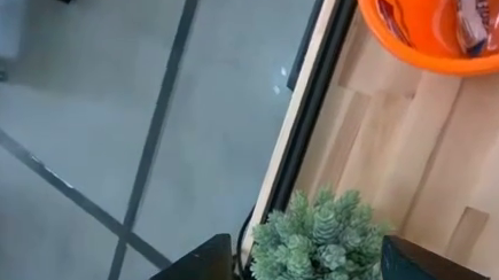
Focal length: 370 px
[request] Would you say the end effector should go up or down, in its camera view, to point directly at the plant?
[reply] down
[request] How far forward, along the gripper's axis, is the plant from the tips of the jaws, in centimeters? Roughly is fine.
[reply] 18 centimetres
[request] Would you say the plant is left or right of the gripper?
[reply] right
